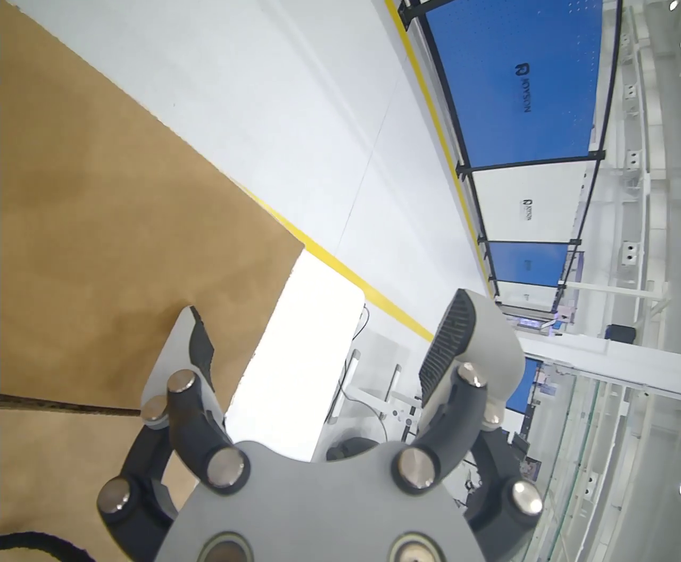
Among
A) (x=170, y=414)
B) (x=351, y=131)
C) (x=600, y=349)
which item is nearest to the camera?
(x=170, y=414)

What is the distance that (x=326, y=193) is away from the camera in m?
1.25

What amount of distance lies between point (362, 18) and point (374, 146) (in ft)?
2.12

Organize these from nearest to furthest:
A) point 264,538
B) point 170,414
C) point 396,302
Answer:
point 264,538 < point 170,414 < point 396,302

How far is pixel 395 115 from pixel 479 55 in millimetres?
739

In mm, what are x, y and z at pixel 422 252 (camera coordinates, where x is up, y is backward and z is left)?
(245, -2207, -770)

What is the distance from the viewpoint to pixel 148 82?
661mm

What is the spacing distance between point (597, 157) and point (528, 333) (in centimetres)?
402.4

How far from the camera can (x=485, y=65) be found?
162.2 centimetres

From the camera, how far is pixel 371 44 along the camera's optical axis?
1332 mm

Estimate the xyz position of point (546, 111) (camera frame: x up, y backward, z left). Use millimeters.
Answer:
(1236, -1700, -1544)

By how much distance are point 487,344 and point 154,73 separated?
3.297ft

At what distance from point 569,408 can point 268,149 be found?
684.4 centimetres

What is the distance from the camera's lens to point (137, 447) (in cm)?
7.5

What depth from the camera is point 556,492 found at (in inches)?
173.84

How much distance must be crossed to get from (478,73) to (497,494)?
2.45 meters

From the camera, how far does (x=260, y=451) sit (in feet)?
0.20

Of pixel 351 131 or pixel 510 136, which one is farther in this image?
pixel 510 136

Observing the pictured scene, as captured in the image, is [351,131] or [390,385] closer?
[351,131]

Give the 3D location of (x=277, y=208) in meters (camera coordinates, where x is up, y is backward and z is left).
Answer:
(0.297, -1.048, 0.225)

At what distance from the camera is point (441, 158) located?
223.5 cm

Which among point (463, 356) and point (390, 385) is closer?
point (463, 356)

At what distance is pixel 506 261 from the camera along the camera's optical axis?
370.0 cm
